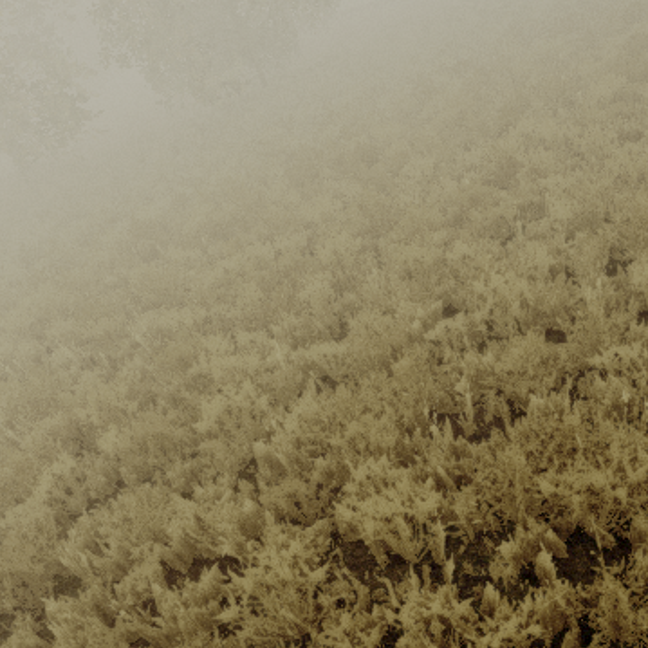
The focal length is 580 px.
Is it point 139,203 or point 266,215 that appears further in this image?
point 139,203

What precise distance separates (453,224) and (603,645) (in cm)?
640

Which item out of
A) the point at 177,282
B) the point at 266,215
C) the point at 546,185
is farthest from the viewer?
the point at 266,215

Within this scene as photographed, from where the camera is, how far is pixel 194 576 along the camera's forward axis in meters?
4.44

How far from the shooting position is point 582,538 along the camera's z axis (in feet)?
11.5

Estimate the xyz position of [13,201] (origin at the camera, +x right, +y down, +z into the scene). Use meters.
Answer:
(-9.85, -3.76, 20.36)

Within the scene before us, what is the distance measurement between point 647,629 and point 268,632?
2.26m

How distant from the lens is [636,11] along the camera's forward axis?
1456 centimetres

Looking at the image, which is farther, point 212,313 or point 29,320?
point 29,320

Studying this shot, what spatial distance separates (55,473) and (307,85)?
60.3 feet

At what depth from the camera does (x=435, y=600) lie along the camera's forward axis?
3.09 meters

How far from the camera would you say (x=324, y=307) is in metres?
7.44

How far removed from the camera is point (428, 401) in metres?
4.55

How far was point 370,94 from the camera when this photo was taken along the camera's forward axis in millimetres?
16922

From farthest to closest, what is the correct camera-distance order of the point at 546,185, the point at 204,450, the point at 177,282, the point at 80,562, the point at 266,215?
the point at 266,215, the point at 177,282, the point at 546,185, the point at 204,450, the point at 80,562

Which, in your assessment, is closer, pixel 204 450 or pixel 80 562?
pixel 80 562

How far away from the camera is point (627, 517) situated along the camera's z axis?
10.8 feet

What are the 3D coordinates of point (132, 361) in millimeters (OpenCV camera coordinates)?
(-2327, 522, 7428)

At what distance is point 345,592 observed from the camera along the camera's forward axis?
12.0ft

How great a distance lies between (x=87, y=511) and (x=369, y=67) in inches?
745

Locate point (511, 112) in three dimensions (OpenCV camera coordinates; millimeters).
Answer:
(3336, -3626, 10324)

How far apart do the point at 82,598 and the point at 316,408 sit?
225 cm

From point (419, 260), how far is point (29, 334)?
6.37 meters
